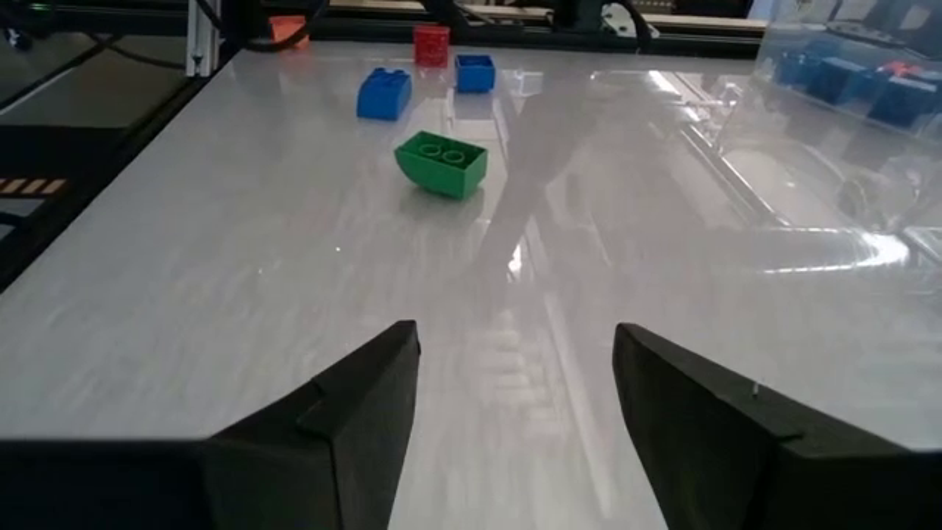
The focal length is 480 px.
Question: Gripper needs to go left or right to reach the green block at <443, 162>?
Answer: left

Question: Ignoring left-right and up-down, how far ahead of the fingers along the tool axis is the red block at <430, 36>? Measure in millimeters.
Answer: 398

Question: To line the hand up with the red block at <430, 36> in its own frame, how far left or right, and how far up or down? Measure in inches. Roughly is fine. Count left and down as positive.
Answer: (2, -4)

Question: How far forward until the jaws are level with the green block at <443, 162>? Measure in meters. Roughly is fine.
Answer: 0.19

